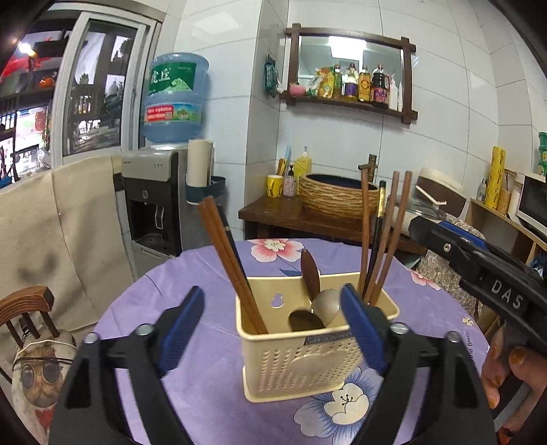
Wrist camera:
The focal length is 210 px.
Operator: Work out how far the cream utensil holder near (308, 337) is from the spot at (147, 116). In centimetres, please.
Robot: 87 centimetres
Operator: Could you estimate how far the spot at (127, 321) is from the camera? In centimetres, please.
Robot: 27 centimetres
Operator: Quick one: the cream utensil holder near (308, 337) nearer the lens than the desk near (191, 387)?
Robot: Yes
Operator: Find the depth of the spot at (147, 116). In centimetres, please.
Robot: 62 centimetres
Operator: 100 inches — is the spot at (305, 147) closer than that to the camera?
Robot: Yes
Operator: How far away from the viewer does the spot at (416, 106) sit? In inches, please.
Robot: 32 inches
